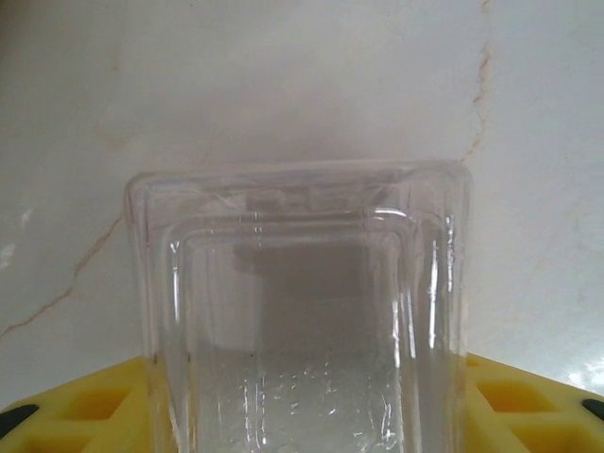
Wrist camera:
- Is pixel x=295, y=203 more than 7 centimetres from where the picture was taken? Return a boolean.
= true
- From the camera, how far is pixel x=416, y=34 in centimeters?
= 11.1
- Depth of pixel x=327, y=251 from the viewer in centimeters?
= 11.4
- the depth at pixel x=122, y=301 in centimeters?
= 11.9
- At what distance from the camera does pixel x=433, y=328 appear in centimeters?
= 11.2
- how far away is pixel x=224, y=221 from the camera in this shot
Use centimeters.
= 11.5
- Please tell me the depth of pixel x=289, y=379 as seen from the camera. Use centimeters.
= 11.8
